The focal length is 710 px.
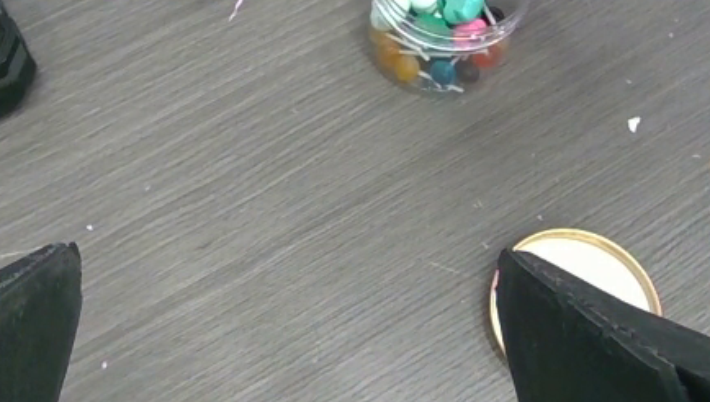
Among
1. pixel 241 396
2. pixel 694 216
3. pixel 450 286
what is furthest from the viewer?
pixel 694 216

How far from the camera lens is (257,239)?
14.66 inches

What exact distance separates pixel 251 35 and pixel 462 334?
0.682ft

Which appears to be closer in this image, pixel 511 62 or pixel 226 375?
pixel 226 375

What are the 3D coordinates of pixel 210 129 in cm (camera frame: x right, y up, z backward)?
(-8.2, 4.0, -39.1)

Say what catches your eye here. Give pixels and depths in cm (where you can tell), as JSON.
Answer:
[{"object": "table", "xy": [260, 188], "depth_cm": 38.2}, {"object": "small clear round jar", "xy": [444, 8]}, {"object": "round lid", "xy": [588, 262]}]

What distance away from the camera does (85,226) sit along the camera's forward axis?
1.204 feet

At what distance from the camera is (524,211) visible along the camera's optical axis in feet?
1.281

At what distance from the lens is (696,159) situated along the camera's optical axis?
0.409 meters

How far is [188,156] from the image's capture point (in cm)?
38.5

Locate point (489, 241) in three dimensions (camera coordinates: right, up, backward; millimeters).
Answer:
(71, -21, -383)

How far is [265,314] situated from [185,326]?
0.041 m

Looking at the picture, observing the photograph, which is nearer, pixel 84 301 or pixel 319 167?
pixel 84 301

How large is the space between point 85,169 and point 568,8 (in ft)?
0.987

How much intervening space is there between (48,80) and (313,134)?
157 millimetres

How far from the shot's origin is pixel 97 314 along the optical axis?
1.155 feet

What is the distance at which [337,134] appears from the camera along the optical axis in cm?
39.6

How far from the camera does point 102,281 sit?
14.08 inches
